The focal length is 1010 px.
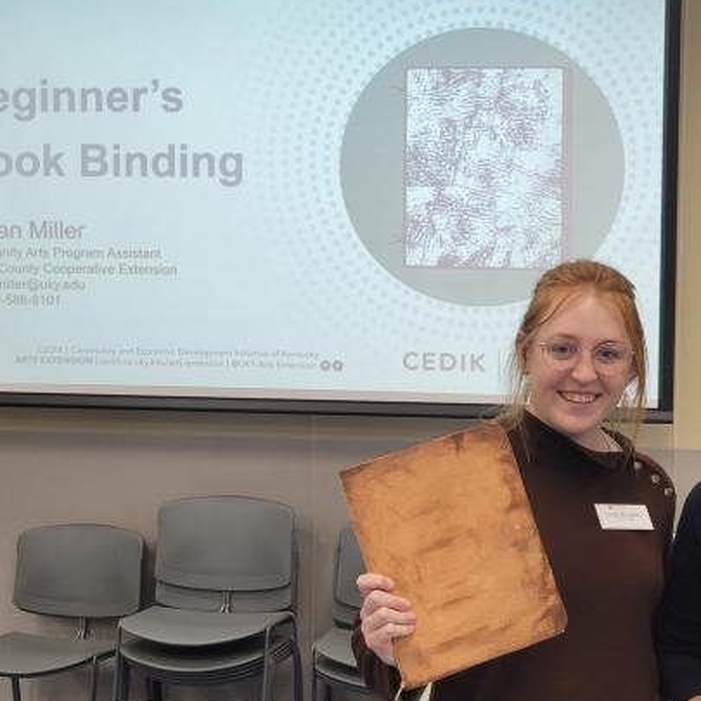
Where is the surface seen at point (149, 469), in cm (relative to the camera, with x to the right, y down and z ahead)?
(-74, 44, 387)

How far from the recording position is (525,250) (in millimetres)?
3418

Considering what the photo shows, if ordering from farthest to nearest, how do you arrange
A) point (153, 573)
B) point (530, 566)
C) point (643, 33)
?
point (153, 573) > point (643, 33) > point (530, 566)

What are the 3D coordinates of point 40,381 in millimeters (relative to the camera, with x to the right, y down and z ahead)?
(-1102, 112, 3791)

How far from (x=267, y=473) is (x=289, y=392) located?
37 cm

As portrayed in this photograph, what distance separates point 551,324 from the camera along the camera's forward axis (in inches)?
51.7

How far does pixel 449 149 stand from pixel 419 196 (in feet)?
0.62

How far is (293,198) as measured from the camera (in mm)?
3577

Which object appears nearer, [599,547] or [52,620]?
[599,547]

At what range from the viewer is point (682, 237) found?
347cm

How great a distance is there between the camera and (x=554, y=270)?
139 cm

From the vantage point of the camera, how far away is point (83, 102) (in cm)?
371

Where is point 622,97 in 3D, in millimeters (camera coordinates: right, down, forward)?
(914, -852, 3317)

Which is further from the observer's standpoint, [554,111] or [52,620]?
[52,620]

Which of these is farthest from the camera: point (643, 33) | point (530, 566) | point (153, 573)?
point (153, 573)

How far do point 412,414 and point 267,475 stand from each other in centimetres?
64

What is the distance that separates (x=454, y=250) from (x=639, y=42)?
929mm

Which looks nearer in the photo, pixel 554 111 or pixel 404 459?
pixel 404 459

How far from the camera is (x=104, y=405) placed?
3.70 m

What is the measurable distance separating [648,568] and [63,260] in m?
2.88

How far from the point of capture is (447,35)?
11.2 ft

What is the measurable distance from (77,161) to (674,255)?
6.95ft

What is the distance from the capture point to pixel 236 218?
3620mm
